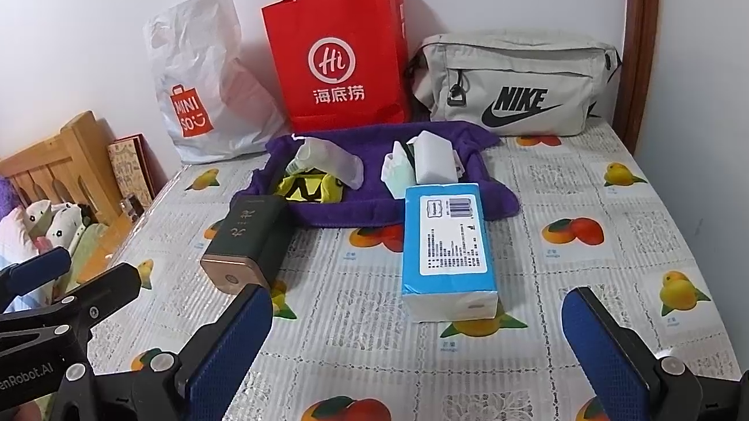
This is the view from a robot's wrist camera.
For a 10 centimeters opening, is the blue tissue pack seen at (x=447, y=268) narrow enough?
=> Yes.
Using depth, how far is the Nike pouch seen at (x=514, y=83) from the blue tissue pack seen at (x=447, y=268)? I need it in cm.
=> 37.2 centimeters.
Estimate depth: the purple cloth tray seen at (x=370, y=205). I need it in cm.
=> 44.8 centimeters.
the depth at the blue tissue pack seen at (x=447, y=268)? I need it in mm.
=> 332 millimeters.
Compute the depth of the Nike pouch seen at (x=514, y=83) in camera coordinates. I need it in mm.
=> 568 millimeters.
